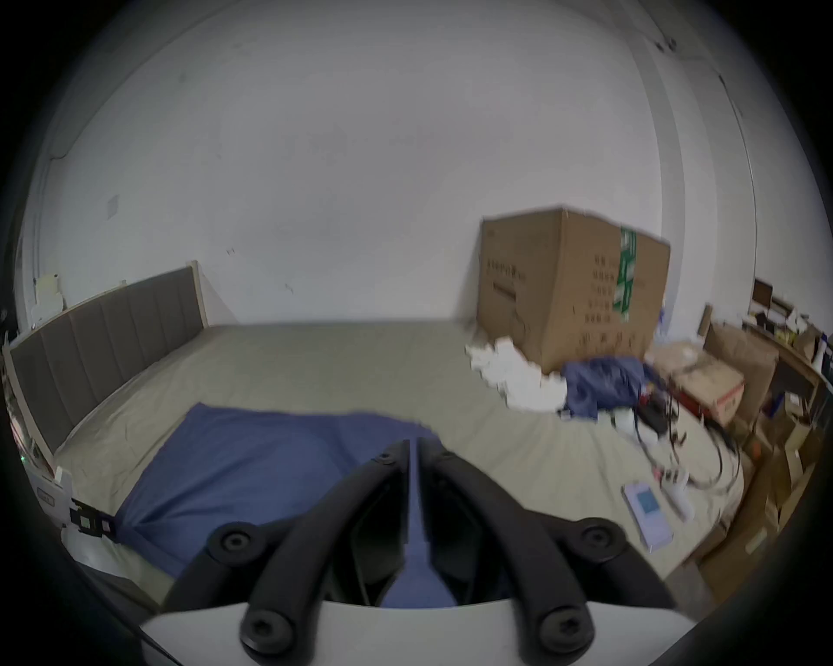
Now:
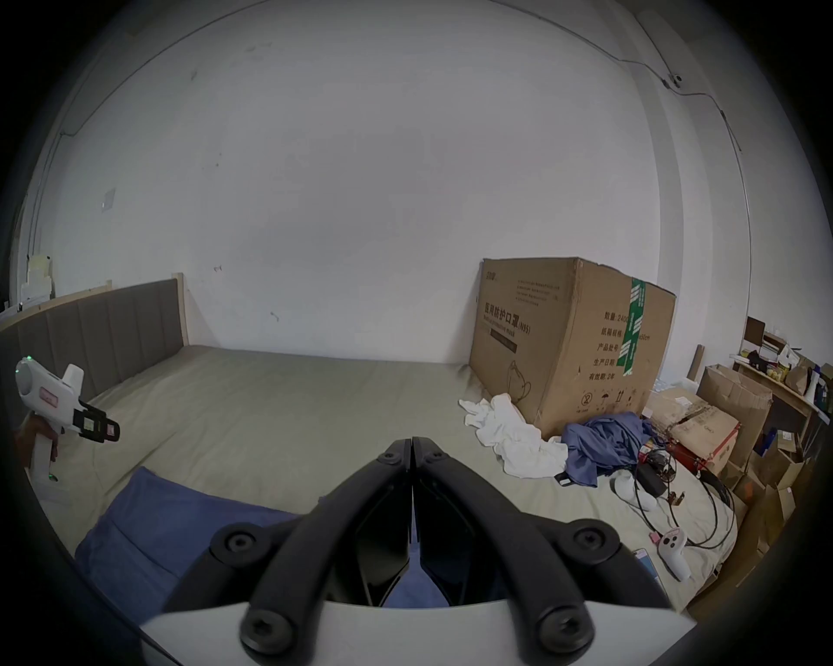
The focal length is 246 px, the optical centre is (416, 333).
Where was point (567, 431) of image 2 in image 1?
[566, 368]
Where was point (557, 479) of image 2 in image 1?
[558, 413]
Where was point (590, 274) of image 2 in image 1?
[576, 222]
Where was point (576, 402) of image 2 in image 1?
[574, 342]
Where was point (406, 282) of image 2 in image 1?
[410, 245]
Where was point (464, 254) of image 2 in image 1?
[463, 215]
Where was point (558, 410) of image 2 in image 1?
[556, 350]
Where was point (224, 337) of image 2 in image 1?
[242, 314]
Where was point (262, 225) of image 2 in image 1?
[270, 206]
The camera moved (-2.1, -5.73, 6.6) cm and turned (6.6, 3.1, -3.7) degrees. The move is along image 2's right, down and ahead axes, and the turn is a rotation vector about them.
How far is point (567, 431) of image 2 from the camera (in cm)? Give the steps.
In image 1: (566, 368)
Lens distortion: too large to triangulate
Estimated depth ≈ 49.9 cm
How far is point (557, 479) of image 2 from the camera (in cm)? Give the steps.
In image 1: (558, 413)
Lens distortion: too large to triangulate
Estimated depth ≈ 44.1 cm
